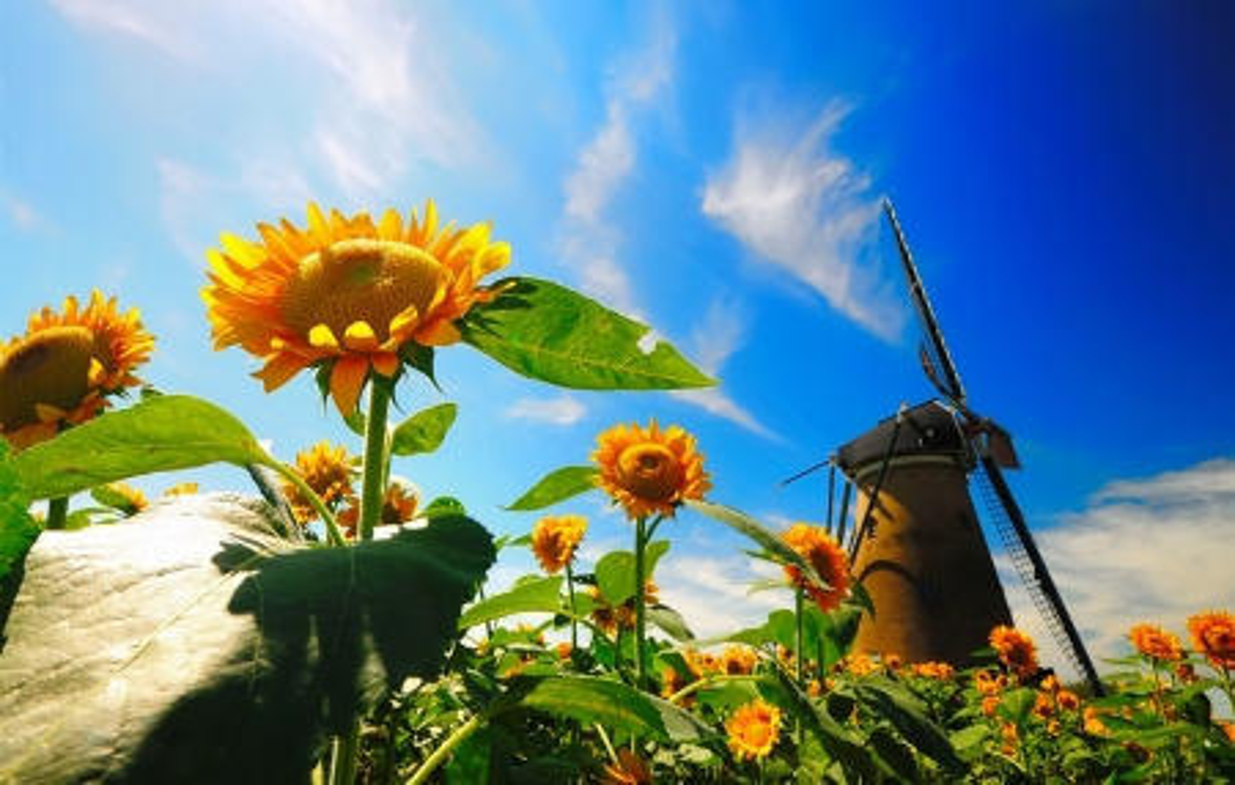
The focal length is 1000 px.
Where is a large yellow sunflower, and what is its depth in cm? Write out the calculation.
Pixel: (347, 295)
Opposite edges: (209, 317), (509, 262)
Size in the image = √((509 - 209)² + (317 - 262)²) = 305 px
Actual size ≈ 22.7 cm
Depth = focal length · actual size / size in the image = 1000 · 22.7 / 305 = 74.4 cm
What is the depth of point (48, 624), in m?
0.490
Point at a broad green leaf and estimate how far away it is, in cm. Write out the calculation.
Pixel: (138, 446)
Opposite edges: (17, 467), (245, 429)
Size in the image = √((245 - 17)² + (467 - 429)²) = 231 px
Actual size ≈ 14.6 cm
Depth = focal length · actual size / size in the image = 1000 · 14.6 / 231 = 63.2 cm
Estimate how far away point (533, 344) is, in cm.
71.7
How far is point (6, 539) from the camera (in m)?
0.467
